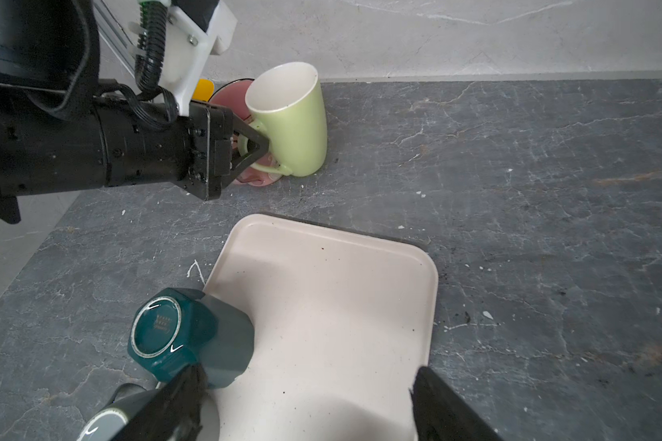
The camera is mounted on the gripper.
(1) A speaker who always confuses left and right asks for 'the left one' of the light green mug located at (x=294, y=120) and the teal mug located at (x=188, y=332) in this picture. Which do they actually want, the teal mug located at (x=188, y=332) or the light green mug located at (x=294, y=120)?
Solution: The light green mug
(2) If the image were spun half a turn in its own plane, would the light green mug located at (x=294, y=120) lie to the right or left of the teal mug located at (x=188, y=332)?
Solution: Left
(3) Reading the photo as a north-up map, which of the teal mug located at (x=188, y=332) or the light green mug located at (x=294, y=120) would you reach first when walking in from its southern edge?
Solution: The teal mug
